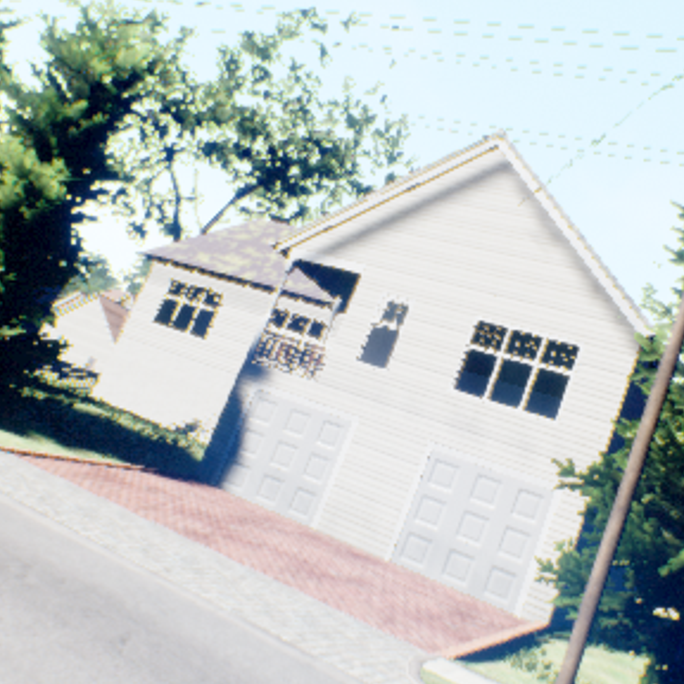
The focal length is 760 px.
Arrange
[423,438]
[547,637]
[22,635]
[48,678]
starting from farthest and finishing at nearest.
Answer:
[423,438] → [547,637] → [22,635] → [48,678]

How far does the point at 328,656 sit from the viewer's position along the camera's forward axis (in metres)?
8.27

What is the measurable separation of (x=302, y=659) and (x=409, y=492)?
1051 cm

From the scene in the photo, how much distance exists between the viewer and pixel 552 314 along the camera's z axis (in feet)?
59.0

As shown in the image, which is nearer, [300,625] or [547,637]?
[300,625]

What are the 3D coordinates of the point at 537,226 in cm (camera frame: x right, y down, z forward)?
(507, -291, 1896)

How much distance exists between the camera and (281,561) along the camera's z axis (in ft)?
45.7

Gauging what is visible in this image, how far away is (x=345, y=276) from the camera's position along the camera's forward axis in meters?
21.8

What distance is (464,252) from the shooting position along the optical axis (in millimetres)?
19659

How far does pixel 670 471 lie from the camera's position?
404 inches

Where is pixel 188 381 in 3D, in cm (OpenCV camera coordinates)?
(-544, 150, 2887)

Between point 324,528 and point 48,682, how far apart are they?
1411 cm

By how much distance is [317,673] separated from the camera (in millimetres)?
7481

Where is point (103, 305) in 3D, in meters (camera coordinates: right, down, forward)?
(-19.93, -3.02, 68.30)

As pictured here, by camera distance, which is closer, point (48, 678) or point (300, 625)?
point (48, 678)

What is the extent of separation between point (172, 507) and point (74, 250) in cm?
851

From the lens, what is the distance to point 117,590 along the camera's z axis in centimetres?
793

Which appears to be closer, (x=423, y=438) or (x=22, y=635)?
(x=22, y=635)

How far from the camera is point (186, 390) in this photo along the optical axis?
94.4ft

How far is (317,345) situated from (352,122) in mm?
25268

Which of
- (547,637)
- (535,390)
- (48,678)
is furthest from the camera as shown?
(535,390)

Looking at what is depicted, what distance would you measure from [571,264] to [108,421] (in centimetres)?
1314

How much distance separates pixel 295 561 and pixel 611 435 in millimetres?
7587
